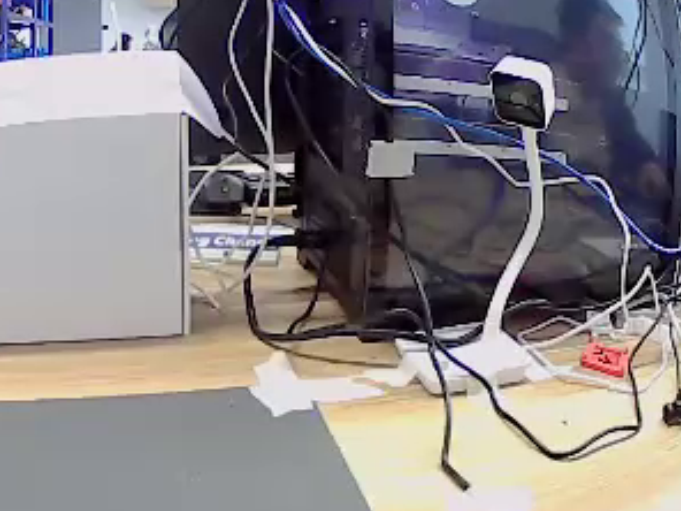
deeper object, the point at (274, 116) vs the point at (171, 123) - the point at (274, 116)
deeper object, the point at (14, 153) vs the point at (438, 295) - the point at (438, 295)
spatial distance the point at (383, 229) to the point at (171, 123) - 7.3 inches
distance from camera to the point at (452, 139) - 20.3 inches
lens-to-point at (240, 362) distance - 19.7 inches
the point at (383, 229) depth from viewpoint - 20.7 inches
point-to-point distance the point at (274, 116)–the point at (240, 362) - 9.8 inches
